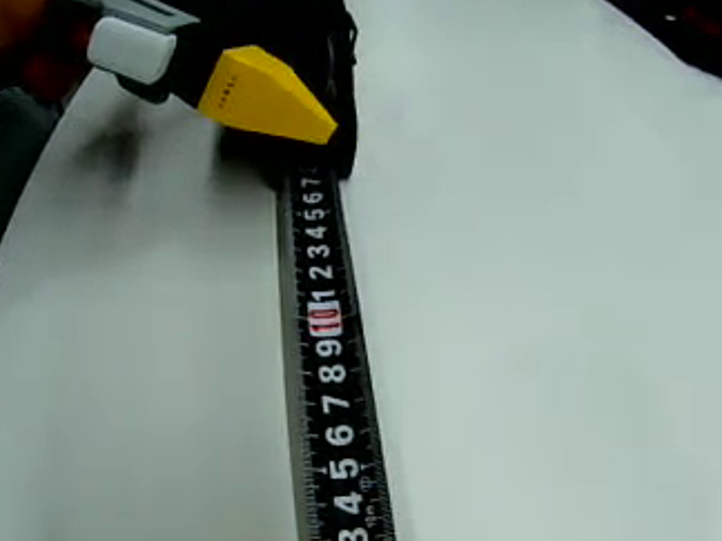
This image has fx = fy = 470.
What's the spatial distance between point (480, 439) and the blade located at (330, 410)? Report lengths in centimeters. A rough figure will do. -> My estimate is 5 cm.
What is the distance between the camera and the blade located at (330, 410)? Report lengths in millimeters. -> Approximately 124 mm.
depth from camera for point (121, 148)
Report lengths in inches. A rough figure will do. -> Point (121, 148) sits about 9 in away.
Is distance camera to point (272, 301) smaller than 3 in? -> no
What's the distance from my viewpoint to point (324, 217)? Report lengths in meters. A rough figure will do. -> Around 0.18 m.
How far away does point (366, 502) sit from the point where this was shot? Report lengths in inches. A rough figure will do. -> Its depth is about 4 in.
